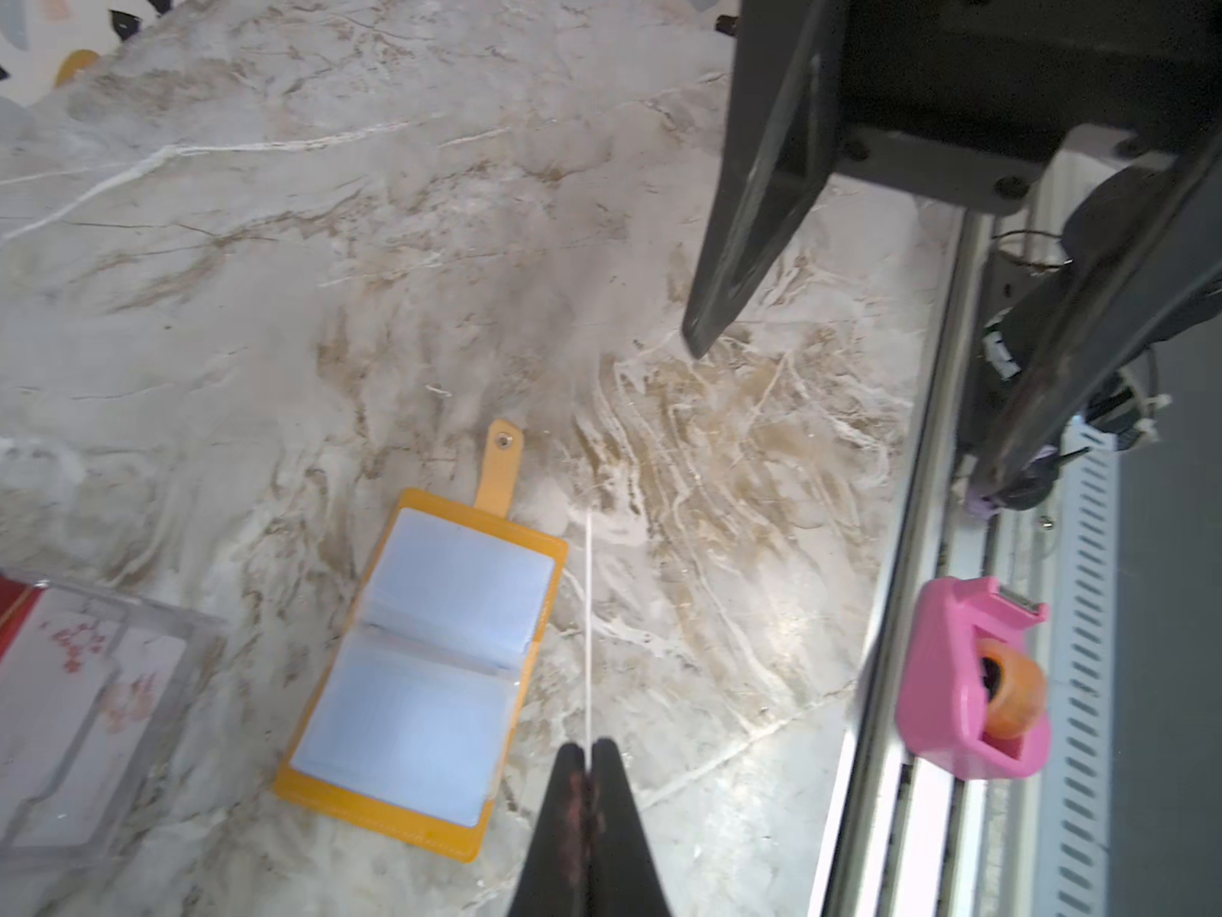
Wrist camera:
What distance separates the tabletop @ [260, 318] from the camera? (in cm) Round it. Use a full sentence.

The distance between the lens and the tabletop @ [260, 318] is 35 cm.

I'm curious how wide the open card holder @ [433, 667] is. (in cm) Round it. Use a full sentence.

For the open card holder @ [433, 667], the width is 10 cm.

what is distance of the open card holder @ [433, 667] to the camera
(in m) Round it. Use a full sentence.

The open card holder @ [433, 667] lies at roughly 0.27 m from the camera.

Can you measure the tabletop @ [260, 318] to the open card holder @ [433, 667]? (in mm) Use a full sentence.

distance from the tabletop @ [260, 318] to the open card holder @ [433, 667] is roughly 252 mm

